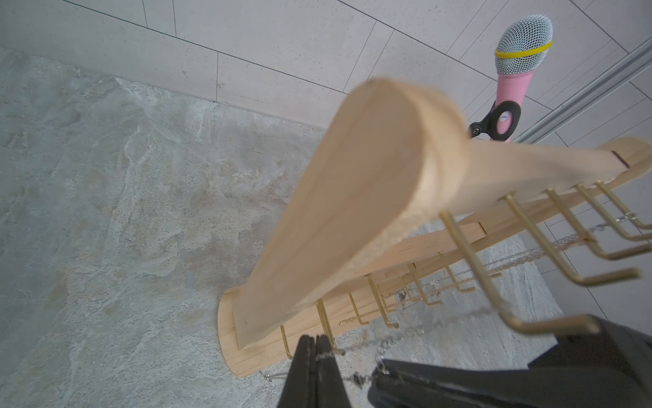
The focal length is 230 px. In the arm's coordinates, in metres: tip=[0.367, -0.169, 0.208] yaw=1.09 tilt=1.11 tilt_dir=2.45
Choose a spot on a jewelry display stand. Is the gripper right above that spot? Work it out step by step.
Jewelry display stand: pixel (352, 198)
Going straight down, the gripper lands at: (248, 366)
Error right in the image: about -0.020 m, ignoring height (the point only appears right of the landing spot because of the viewpoint)
Error up in the image: about 0.015 m
Image right, in the arm's axes = (cos(yaw), sin(yaw)) = (cos(1.09), sin(1.09)) = (0.462, 0.887)
Image up, in the arm's axes = (-sin(yaw), cos(yaw)) = (-0.887, 0.462)
Move = error right * image right + error up * image up = -0.020 * (0.462, 0.887) + 0.015 * (-0.887, 0.462) = (-0.023, -0.011) m
Goal = tip + move = (0.367, -0.169) + (-0.023, -0.011) = (0.344, -0.180) m
Length of the move = sqrt((-0.023)^2 + (-0.011)^2) = 0.025 m
Lined up (within 0.02 m)? 0.025 >= 0.02, so no
